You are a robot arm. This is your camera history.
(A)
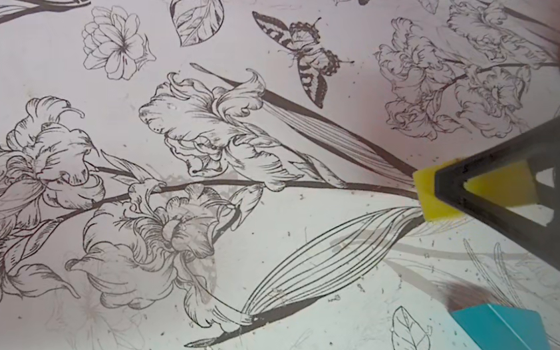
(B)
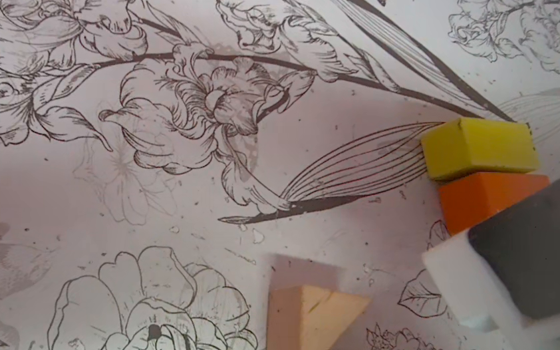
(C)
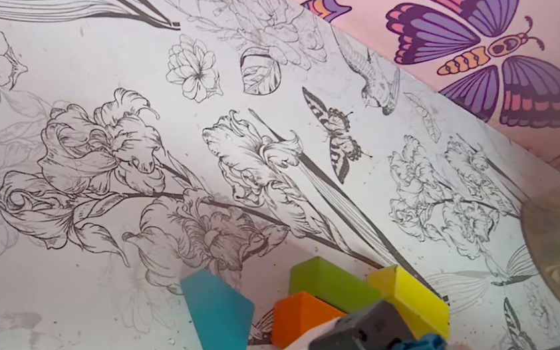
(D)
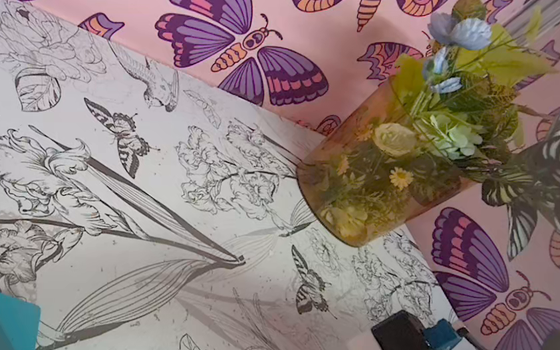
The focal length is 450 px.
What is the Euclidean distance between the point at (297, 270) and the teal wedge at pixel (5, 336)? 37 centimetres.
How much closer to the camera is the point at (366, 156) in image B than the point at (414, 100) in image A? 13 centimetres.
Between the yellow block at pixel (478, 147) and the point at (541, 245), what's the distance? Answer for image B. 17 centimetres.
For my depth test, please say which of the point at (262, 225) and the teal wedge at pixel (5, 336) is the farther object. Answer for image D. The point at (262, 225).
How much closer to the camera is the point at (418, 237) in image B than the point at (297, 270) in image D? 23 centimetres.
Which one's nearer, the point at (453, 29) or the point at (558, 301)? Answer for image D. The point at (453, 29).
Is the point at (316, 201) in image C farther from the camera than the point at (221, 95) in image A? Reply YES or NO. YES.
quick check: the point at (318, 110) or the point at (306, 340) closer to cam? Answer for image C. The point at (306, 340).
